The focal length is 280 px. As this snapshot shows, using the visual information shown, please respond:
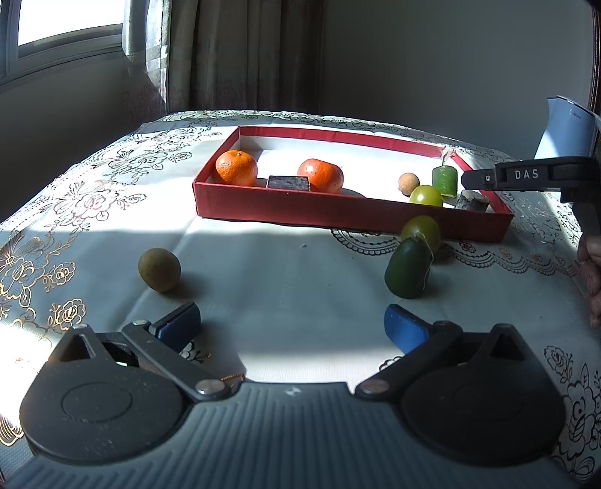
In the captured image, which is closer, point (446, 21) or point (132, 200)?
point (132, 200)

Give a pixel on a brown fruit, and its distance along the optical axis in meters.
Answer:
(160, 269), 0.157 meters

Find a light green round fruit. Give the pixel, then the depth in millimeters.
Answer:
(425, 196), 244 millimeters

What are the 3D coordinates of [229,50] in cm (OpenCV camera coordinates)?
(-18.8, -55.5, 67.9)

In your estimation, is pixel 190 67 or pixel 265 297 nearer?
pixel 265 297

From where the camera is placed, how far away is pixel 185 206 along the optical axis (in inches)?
9.95

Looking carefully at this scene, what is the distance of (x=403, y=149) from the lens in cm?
37.1

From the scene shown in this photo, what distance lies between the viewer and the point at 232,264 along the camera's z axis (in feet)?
0.636

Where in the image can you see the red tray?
(338,214)

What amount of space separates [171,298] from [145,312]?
0.020 m

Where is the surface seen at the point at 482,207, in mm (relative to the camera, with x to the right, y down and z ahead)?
(194, -32, 237)

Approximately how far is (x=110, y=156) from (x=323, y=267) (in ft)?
1.270

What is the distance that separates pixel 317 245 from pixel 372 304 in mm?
68

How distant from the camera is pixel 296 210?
22.6cm

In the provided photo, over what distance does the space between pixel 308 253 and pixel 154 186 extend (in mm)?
196

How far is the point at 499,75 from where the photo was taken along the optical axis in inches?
32.90

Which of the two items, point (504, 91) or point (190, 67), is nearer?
point (190, 67)

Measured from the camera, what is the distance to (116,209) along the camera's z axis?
24.3cm

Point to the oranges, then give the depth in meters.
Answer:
(322, 175), 0.246 meters

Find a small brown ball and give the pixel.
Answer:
[408,183]

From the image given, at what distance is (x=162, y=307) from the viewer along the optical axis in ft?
0.512

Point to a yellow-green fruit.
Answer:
(421, 230)

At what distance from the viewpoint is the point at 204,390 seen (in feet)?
0.194
